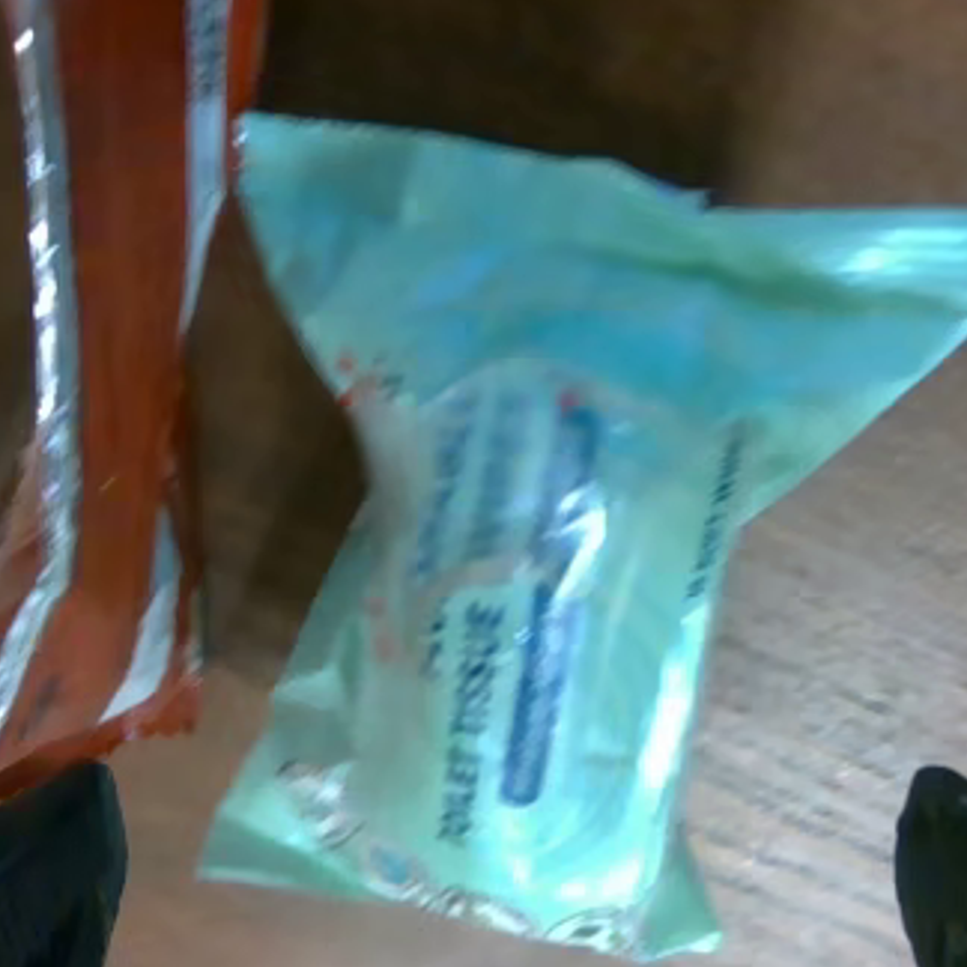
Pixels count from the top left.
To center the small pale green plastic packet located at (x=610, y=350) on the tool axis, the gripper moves 1.1 cm to the right and 3.9 cm up.
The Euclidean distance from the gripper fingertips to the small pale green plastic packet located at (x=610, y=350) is 4.9 cm.
